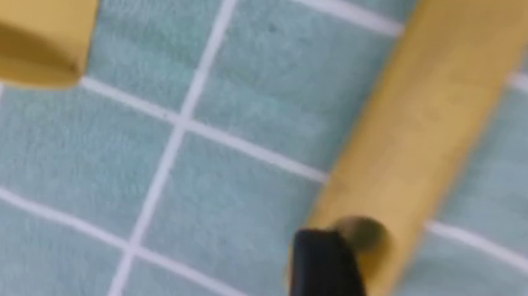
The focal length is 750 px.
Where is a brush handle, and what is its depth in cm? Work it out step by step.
Pixel: (447, 70)
Edges: (413, 12), (519, 65)
Span in pixels = √((519 − 413)² + (65 − 12)²) = 119 px
Actual span ≈ 2.3 cm
Depth = focal length × actual span / span in pixels = 750 × 2.3 / 119 = 14.5 cm
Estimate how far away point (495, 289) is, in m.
0.185
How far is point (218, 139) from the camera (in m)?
0.187
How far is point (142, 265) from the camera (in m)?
0.203
